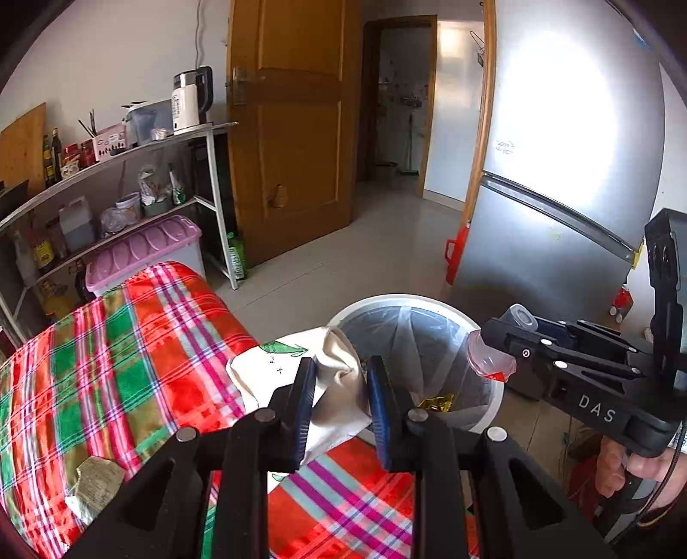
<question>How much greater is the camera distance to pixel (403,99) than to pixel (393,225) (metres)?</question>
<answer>About 0.9 m</answer>
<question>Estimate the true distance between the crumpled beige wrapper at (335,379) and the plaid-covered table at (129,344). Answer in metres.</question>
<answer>About 0.3 m</answer>
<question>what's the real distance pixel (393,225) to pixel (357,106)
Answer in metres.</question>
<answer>About 0.9 m</answer>
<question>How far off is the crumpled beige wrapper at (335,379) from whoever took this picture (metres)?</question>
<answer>About 0.1 m</answer>
